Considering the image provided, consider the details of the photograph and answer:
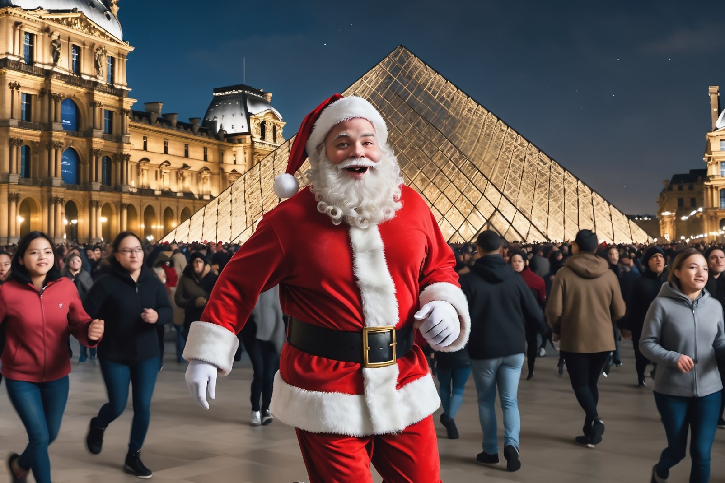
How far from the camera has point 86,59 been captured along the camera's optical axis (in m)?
44.4

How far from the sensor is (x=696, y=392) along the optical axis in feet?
11.0

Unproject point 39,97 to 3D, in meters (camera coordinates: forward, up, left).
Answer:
(41.98, 7.61, 17.05)

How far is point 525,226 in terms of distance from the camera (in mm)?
20380

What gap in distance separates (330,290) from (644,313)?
15.6 feet

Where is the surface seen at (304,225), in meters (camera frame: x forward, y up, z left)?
(2.24, 0.05, 0.16)

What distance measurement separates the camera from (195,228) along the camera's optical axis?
81.6ft

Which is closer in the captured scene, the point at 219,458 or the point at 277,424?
the point at 219,458

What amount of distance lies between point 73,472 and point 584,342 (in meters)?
3.08

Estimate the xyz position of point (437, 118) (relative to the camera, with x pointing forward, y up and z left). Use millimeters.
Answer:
(23055, 3566, -2193)

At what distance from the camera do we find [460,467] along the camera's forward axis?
4296mm

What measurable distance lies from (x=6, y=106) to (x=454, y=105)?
87.7 feet

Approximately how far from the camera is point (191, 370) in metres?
2.19

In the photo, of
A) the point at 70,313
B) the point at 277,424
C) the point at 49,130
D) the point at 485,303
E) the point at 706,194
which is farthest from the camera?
the point at 706,194

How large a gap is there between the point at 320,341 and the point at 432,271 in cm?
42

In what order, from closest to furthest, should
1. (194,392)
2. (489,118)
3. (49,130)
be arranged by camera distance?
(194,392) < (489,118) < (49,130)

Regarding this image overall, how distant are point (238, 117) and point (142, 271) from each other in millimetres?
68252

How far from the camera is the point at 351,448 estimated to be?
2.14m

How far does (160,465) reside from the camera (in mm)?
4347

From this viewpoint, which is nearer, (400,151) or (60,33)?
(400,151)

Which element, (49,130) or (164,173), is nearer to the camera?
(49,130)

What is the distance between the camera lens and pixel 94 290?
429 cm

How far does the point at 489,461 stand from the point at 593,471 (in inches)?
21.9
